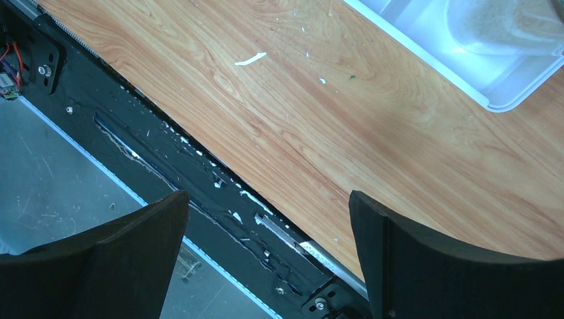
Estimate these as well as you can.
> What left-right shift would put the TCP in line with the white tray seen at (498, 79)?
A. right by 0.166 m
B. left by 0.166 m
A
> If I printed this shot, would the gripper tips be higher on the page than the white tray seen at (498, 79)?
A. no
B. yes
A
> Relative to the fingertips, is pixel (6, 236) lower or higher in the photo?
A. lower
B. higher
A
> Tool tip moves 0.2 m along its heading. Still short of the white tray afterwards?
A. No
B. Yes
A
